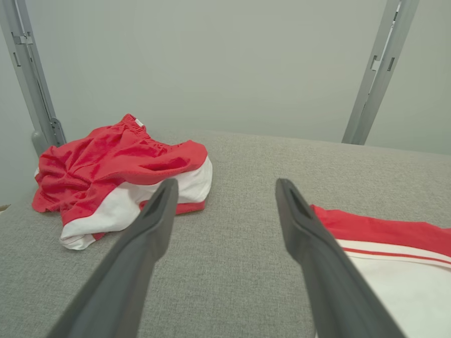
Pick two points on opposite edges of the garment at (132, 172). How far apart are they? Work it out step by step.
Physical size ≈ 22.1 cm
Edge pixels: (33, 205), (205, 148)
Size in the image = sqrt((205 - 33)^2 + (205 - 148)^2) = 181 px
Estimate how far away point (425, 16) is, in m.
0.577
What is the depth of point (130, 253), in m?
0.070
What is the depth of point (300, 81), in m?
0.692
